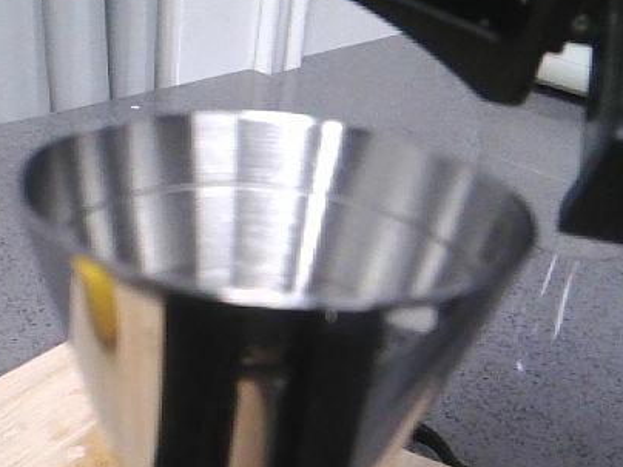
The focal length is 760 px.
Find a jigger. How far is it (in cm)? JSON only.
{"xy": [272, 281], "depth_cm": 10.8}
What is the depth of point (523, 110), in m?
0.80
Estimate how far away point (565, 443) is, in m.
0.37
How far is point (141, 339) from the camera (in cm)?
6.0
